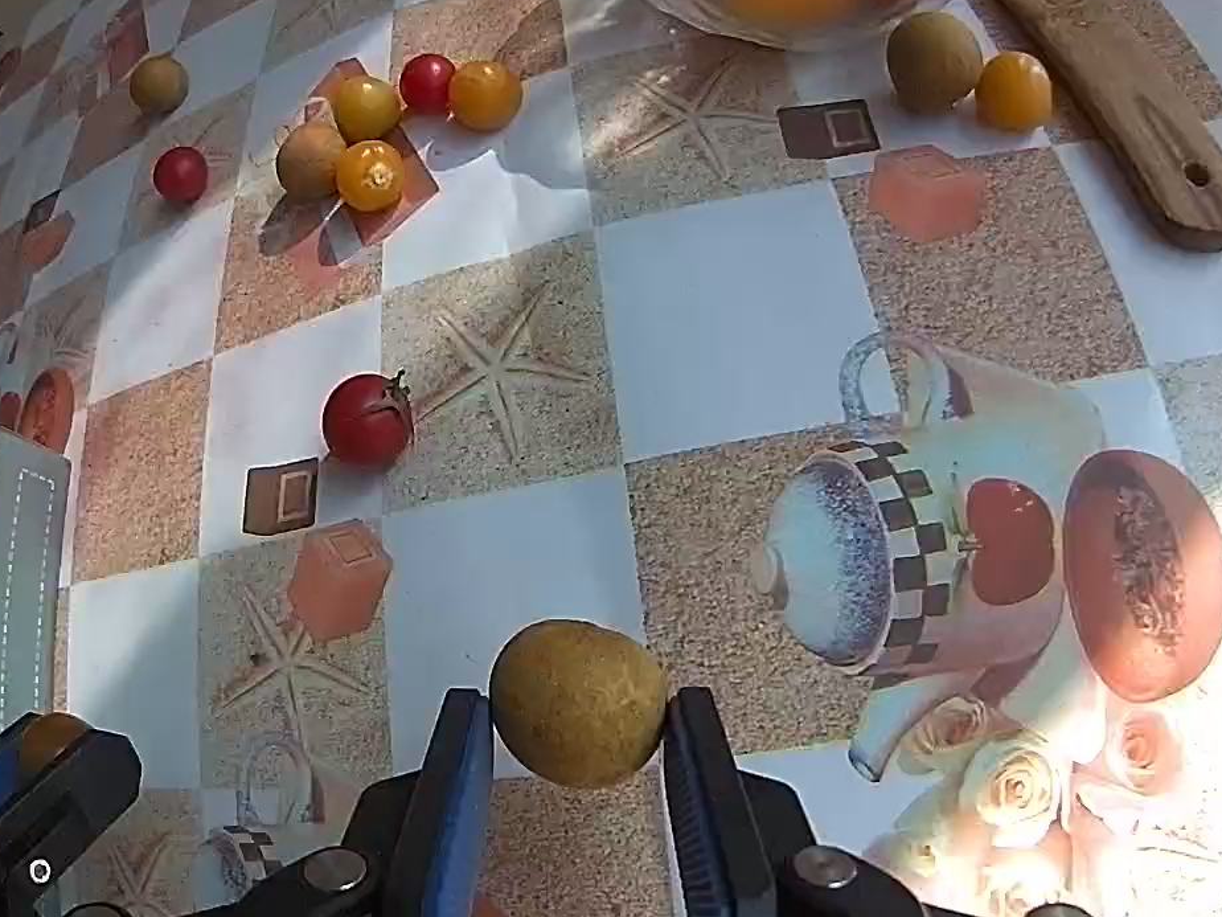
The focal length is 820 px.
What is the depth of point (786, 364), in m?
0.178
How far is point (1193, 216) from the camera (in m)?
0.144
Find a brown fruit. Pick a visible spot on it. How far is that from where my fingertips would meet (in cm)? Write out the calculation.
Where the fingertips would meet: pixel (579, 734), depth: about 12.9 cm
Brown fruit: pixel (575, 691), depth: about 11.2 cm
Forward = object depth - fingertip depth = 11.2 - 12.9 = -1.7 cm
Right of the fingertips: about -0.1 cm
Down from the fingertips: about -1.1 cm
Total distance = sqrt(forward^2 + right^2 + down^2) = sqrt((-1.7)^2 + (-0.1)^2 + (-1.1)^2) = 2.0 cm
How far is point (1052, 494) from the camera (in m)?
0.151
